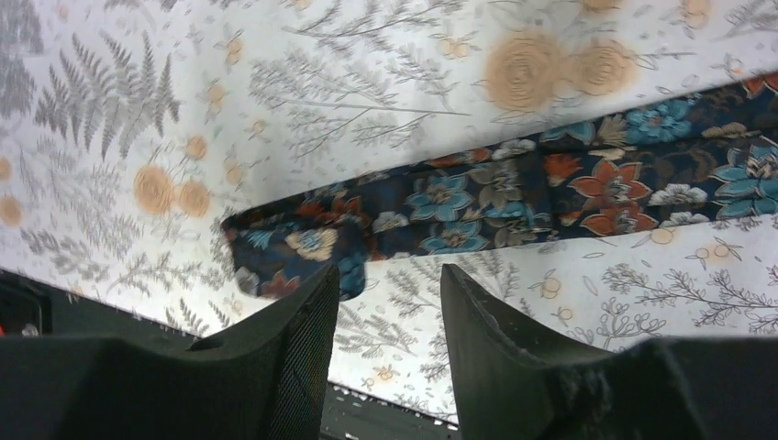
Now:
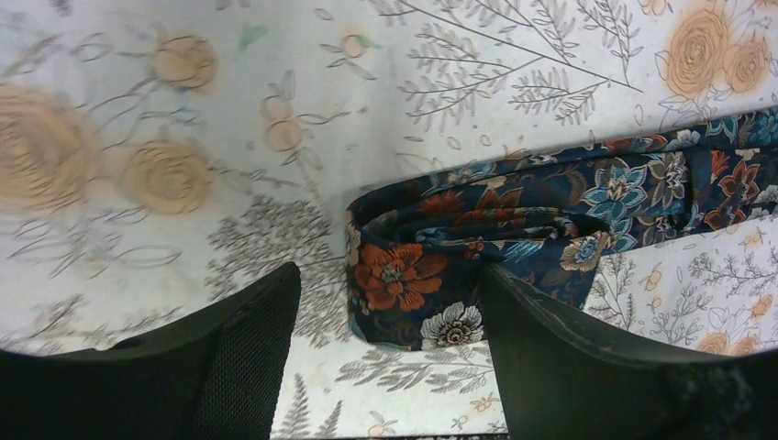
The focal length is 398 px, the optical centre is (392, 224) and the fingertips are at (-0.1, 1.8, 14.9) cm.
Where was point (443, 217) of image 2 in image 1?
[309, 217]
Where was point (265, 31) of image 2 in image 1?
[222, 128]
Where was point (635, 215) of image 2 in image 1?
[475, 217]
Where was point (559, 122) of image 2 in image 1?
[394, 149]
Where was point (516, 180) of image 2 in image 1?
[355, 191]
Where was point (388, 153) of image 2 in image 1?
[283, 181]
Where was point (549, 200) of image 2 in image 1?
[379, 204]
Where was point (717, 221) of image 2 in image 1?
[605, 225]
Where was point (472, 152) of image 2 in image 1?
[333, 176]
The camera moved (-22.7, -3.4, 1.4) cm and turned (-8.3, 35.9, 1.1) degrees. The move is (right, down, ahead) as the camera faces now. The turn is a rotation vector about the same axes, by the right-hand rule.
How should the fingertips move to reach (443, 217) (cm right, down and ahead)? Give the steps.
In image 1: (309, 217)
Lens distortion: small
Without the rotation = (309, 217) rotated by (8.3, -35.9, -1.1) degrees = (-52, 145)
Disparity in x = -52 - 443 = -495 px
Pixels from centre = -52 - 392 = -444 px
Depth = (focal length · move right - pixels from centre · move ahead) / disparity = (398 · (-22.7) - (-444) · 1.4) / (-495) = (-9034.6 - (-621.6)) / (-495) = -8413 / (-495) = 17.0 cm
Right of the camera = (x - centre x) · depth / focal length = (443 - 392) · 17.0 / 398 = 2.2 cm
Down from the camera = (y - centre y) · depth / focal length = (217 - 224) · 17.0 / 398 = -0.3 cm
Offset = (right, down, depth) - fingertips = (2.2, -0.3, 17.0) - (-0.1, 1.8, 14.9) = (2.3, -2.1, 2.1) cm
Would the fingertips close on that exact spot? no
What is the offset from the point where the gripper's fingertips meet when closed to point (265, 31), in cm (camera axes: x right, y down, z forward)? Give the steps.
In image 1: (222, 128)
Lens distortion: small
Without the rotation = (222, 128) rotated by (8.3, -35.9, -1.1) degrees = (-320, -39)
Disparity in x = -320 - 265 = -585 px
Pixels from centre = -320 - 392 = -712 px
Depth = (focal length · move right - pixels from centre · move ahead) / disparity = (398 · (-22.7) - (-712) · 1.4) / (-585) = (-9034.6 - (-996.8)) / (-585) = -8037.8 / (-585) = 13.7 cm
Right of the camera = (x - centre x) · depth / focal length = (265 - 392) · 13.7 / 398 = -4.4 cm
Down from the camera = (y - centre y) · depth / focal length = (31 - 224) · 13.7 / 398 = -6.6 cm
Offset = (right, down, depth) - fingertips = (-4.4, -6.6, 13.7) - (-0.1, 1.8, 14.9) = (-4.3, -8.4, -1.2) cm
Would the fingertips close on that exact spot? no
